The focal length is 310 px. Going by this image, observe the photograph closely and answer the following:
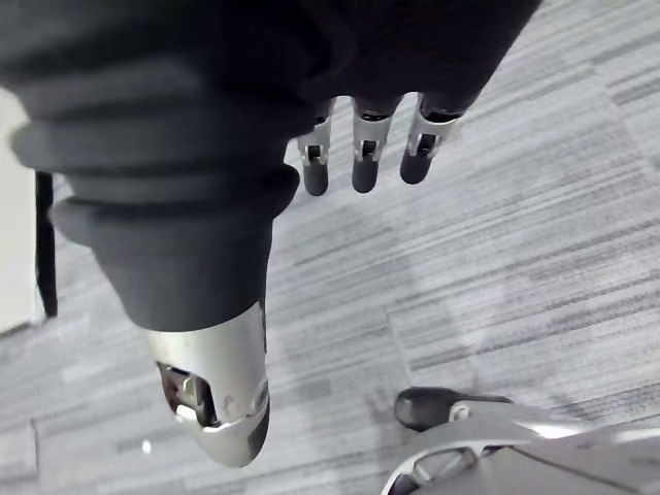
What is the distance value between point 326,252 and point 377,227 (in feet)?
0.353

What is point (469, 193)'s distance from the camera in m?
0.551

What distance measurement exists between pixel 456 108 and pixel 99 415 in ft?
2.815

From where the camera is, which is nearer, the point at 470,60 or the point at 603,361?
the point at 470,60

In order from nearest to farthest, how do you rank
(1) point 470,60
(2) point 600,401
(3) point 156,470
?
1. (1) point 470,60
2. (2) point 600,401
3. (3) point 156,470

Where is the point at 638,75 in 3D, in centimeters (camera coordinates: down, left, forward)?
(-31.2, -54.0, 51.4)

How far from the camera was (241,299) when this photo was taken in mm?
71

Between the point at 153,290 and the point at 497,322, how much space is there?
1.808 feet

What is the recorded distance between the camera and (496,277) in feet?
1.690

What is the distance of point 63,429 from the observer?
0.686 metres

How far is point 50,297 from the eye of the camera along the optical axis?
2.503 feet

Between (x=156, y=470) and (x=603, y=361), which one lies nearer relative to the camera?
(x=603, y=361)

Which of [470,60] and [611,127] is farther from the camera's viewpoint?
[611,127]

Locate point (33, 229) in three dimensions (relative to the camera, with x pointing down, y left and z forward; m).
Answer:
(-0.077, 0.751, 0.808)

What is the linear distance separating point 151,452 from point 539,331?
74.6cm

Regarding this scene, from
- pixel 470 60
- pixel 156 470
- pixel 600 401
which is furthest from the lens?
pixel 156 470

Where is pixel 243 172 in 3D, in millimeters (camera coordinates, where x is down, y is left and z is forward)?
(-16, 14, 57)

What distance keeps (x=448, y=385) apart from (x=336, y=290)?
0.241 m

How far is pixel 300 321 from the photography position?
58.7cm

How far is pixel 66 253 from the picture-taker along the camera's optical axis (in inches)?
30.57

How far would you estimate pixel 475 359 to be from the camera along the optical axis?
0.502m

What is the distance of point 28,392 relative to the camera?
2.399 feet

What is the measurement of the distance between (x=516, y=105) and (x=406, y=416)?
56.4 centimetres
